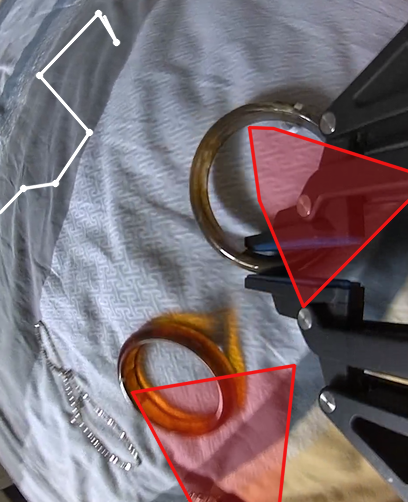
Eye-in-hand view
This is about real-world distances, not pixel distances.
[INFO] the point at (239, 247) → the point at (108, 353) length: 11.6cm
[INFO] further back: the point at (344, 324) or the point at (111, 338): the point at (111, 338)
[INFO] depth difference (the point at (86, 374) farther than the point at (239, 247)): 6.1cm
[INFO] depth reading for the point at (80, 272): 17.3cm
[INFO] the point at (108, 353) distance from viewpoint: 16.6cm
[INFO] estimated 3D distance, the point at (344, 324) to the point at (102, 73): 21.3cm
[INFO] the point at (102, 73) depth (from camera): 16.1cm
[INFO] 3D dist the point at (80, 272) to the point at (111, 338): 5.1cm
